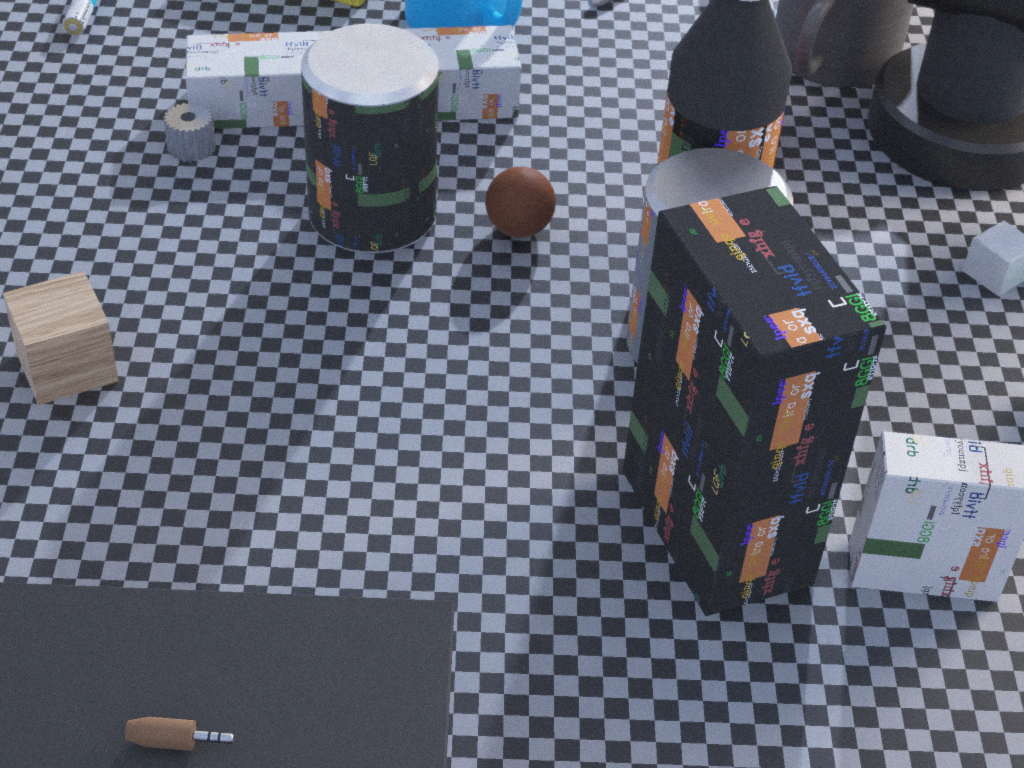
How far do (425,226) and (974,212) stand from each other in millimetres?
331

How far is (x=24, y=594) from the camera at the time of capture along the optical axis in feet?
2.042

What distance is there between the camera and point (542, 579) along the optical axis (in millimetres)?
792

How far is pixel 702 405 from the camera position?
72.5 centimetres

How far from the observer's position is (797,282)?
0.691 metres

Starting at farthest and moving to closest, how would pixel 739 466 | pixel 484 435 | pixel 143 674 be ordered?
pixel 484 435
pixel 739 466
pixel 143 674

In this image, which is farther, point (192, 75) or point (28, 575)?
point (192, 75)

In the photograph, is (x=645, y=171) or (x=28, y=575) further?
(x=645, y=171)

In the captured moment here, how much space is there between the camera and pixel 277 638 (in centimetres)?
61.4

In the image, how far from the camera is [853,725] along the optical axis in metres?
0.742

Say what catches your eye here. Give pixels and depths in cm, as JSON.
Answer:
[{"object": "can", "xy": [370, 137], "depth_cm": 88.8}, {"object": "battery", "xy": [78, 16], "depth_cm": 108.2}]

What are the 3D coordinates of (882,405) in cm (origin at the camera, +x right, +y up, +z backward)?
(19.6, -1.1, -88.4)

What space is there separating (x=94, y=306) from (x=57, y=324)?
0.070ft

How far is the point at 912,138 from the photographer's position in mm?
1007

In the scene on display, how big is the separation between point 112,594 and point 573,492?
27.5cm

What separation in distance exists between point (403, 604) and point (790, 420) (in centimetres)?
18.4

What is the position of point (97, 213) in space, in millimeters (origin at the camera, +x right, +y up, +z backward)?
(-240, 99, -965)

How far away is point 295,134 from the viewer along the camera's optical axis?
3.367ft
